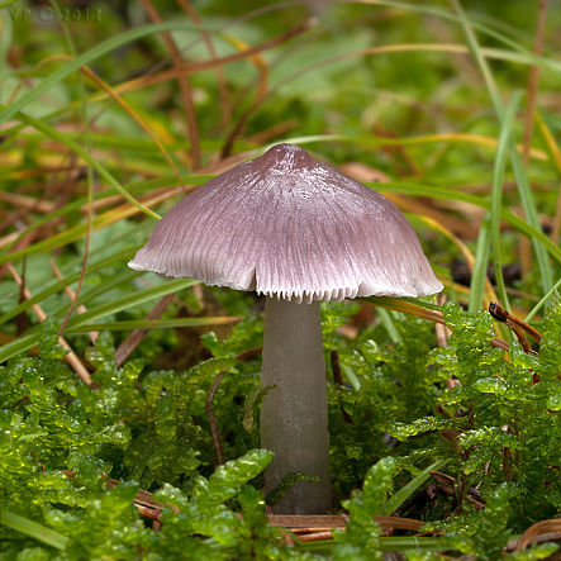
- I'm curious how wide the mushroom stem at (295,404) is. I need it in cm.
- 0.9 cm.
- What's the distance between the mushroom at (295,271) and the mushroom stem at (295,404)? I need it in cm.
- 2.8 cm.
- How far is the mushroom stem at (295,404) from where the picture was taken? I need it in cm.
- 16.1 cm.
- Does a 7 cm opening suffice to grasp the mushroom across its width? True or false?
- True.
